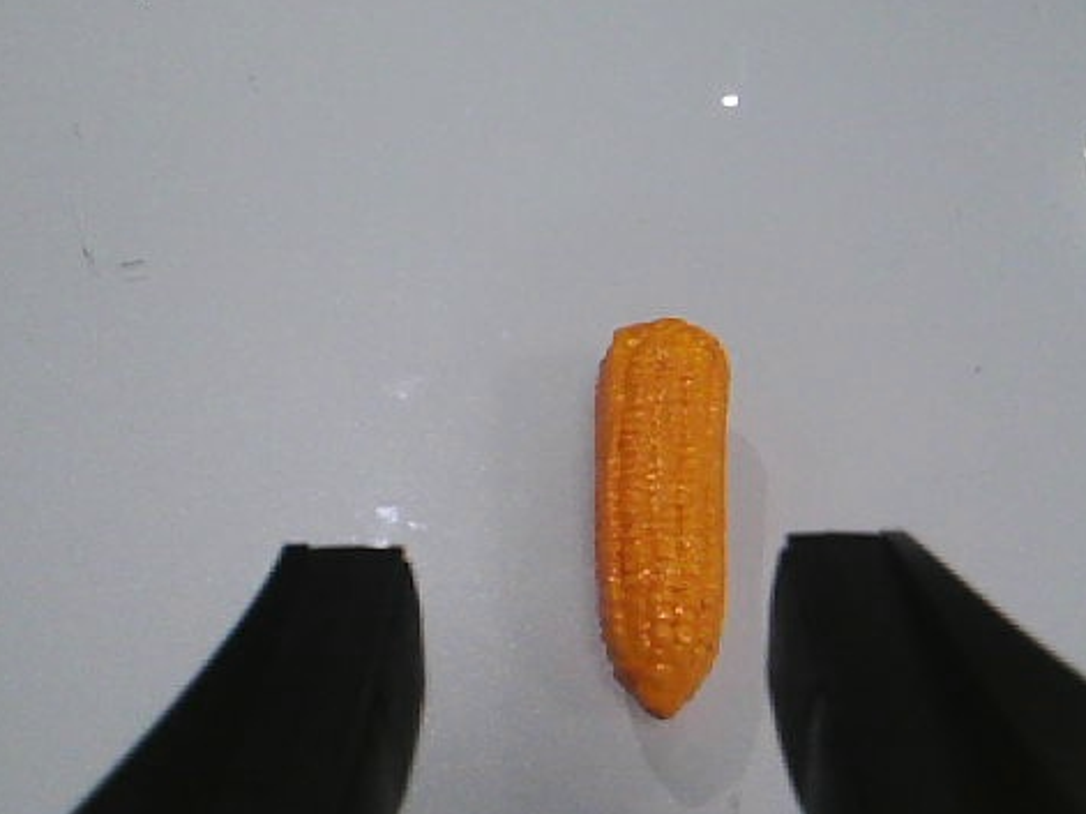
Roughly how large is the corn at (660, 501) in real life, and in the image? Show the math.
Actual size: about 13.1 cm
Edge pixels: (658, 716), (663, 319)
Apparent size = sqrt((663 - 658)^2 + (716 - 319)^2) = 397 px
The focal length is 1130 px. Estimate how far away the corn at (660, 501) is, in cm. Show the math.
Depth = focal length * actual size / apparent size = 1130 * 13.1 / 397 = 37.3 cm
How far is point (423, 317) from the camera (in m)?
0.458
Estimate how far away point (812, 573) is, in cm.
10.9
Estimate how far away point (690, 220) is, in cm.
48.7
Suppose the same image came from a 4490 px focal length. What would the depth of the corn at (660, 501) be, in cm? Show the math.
Depth = focal length * actual size / apparent size = 4490 * 13.1 / 397 = 148.2 cm
